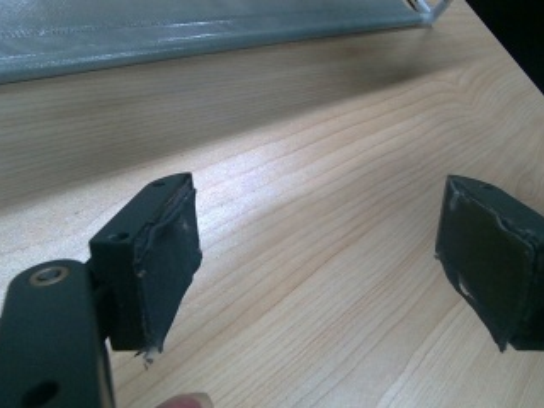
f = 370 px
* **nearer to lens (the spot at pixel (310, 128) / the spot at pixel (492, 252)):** The spot at pixel (492, 252)
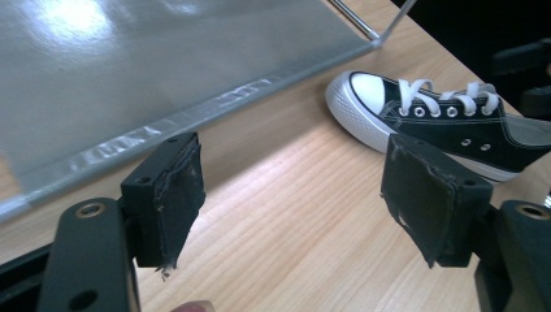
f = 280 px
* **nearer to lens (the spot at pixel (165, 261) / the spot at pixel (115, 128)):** The spot at pixel (165, 261)
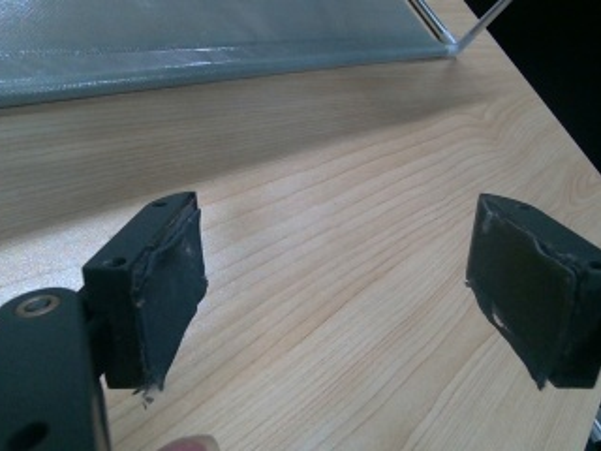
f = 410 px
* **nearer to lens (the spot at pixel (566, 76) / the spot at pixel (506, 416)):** The spot at pixel (506, 416)
